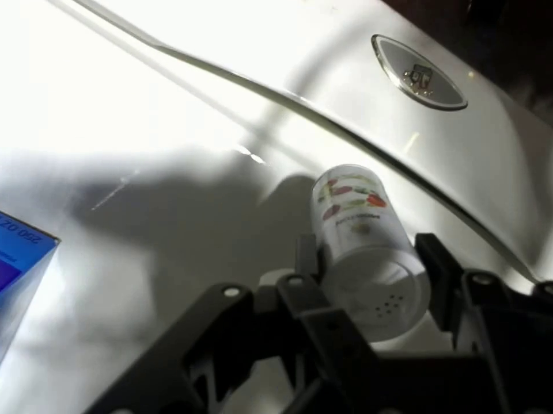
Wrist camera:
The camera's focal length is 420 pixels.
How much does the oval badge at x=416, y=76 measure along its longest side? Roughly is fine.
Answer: 98 mm
